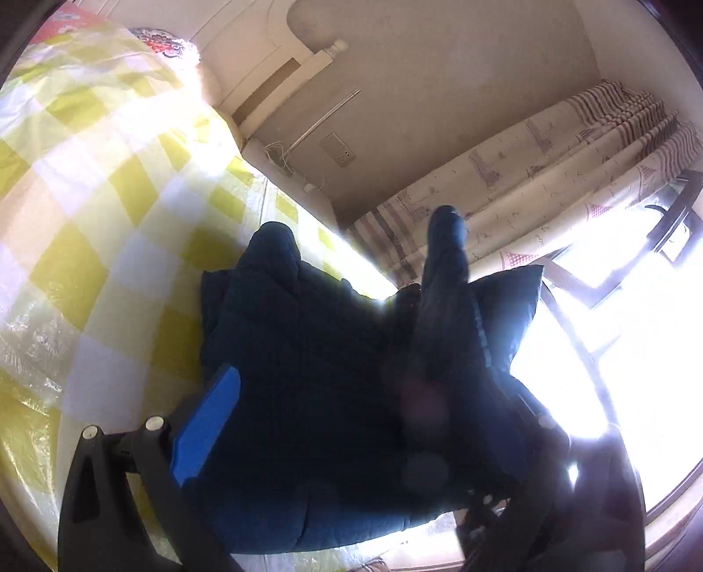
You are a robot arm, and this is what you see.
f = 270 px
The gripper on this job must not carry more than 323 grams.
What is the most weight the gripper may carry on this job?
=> The gripper may carry at most 323 grams.
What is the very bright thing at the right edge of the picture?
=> It is a window with strong light coming through it.
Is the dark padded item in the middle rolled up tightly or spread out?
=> It is spread out rather than rolled up tightly.
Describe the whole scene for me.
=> This is a tilted, wide-angle view of a room, with a yellow and white checked covering on the left and a dark padded item in the middle. Curtains hang in the upper right beside a very bright window, and a plain wall is behind. Black gripper parts show along the bottom.
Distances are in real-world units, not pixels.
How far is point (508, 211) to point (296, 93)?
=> Roughly 95.6 cm.
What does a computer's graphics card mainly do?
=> It mainly produces the images that are shown on the screen.
